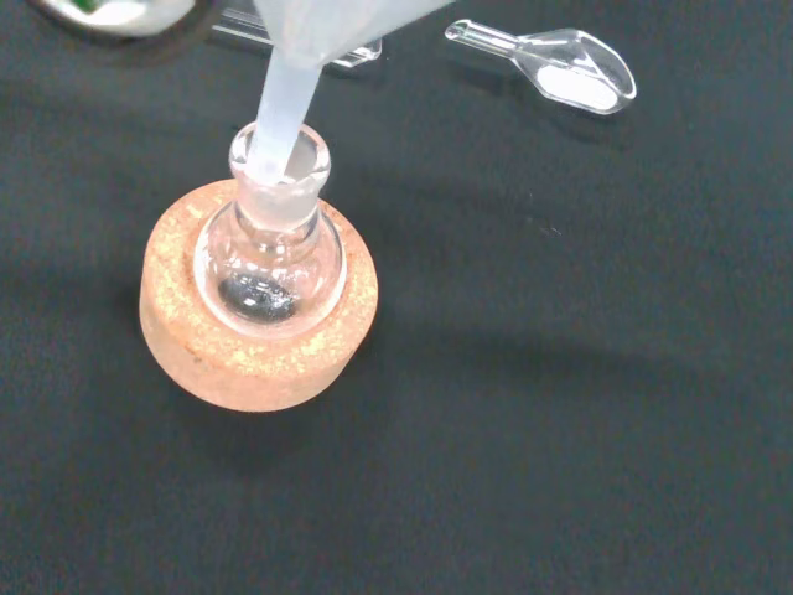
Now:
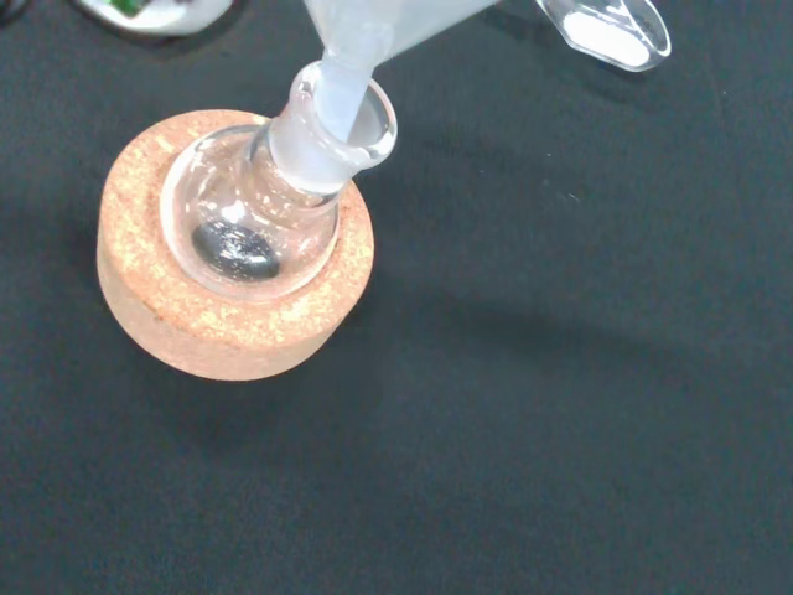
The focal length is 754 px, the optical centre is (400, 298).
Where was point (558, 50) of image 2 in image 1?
[532, 100]
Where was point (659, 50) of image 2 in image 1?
[625, 93]
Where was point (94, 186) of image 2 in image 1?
[135, 251]
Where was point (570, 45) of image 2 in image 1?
[544, 95]
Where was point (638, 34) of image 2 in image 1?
[605, 80]
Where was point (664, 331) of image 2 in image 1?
[647, 346]
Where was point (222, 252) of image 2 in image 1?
[247, 300]
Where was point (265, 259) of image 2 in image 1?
[285, 304]
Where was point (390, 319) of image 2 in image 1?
[397, 350]
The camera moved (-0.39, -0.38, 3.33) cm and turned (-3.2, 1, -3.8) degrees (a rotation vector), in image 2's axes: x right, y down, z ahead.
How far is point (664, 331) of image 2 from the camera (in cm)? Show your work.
Same point in image 1: (647, 346)
Lens distortion: small
Without the rotation = (647, 346) rotated by (3.2, -1, 3.8) degrees = (630, 319)
Disparity in x = 630 − 664 = -34 px
Pixels from centre = 630 − 400 = 230 px
Depth = (focal length × move right − pixels from centre × move ahead) ÷ disparity = (754 × (-0.39) − 230 × 3.33) ÷ (-34) = (-294.06 − 765.9) ÷ (-34) = -1059.96 ÷ (-34) = 31.2 cm
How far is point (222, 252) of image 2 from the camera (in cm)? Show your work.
Same point in image 1: (247, 300)
Lens distortion: small
Without the rotation = (247, 300) rotated by (3.2, -1, 3.8) degrees = (235, 247)
Disparity in x = 235 − 222 = 13 px
Pixels from centre = 235 − 400 = -165 px
Depth = (focal length × move right − pixels from centre × move ahead) ÷ disparity = (754 × (-0.39) − (-165) × 3.33) ÷ 13 = (-294.06 − (-549.45)) ÷ 13 = 255.39 ÷ 13 = 19.6 cm
